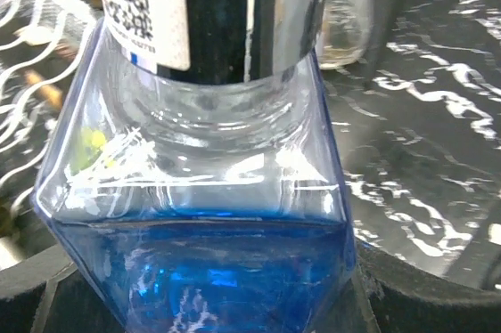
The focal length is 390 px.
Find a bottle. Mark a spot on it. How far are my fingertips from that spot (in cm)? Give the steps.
Where the fingertips would meet: pixel (220, 211), depth ~ 14.9 cm
Bottle: pixel (190, 193), depth ~ 6.5 cm
Ahead = object depth - fingertip depth = 6.5 - 14.9 = -8.4 cm
Right of the fingertips ~ -0.4 cm
Down from the fingertips ~ -1.3 cm
Distance = sqrt(ahead**2 + right**2 + down**2) = sqrt((-8.4)**2 + (-0.4)**2 + (-1.3)**2) = 8.5 cm
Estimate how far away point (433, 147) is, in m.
0.40
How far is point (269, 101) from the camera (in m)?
0.07
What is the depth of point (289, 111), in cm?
7.1
